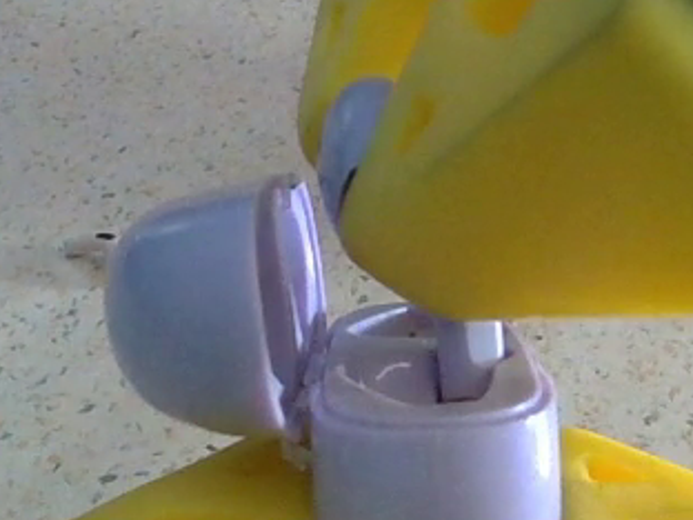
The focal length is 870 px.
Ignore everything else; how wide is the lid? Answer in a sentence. I'd put it at 1.8 cm.
